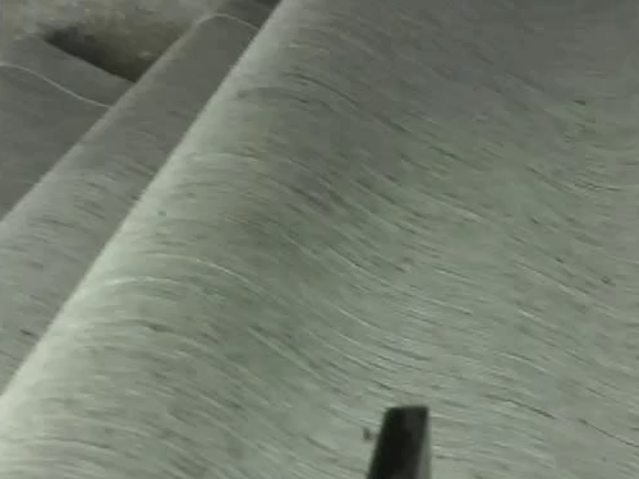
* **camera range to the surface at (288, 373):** 16.1 in.
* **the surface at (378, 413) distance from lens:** 16.2 in.
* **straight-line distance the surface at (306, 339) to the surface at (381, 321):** 1.9 in.
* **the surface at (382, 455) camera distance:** 5.4 in.
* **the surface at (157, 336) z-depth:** 15.4 in.
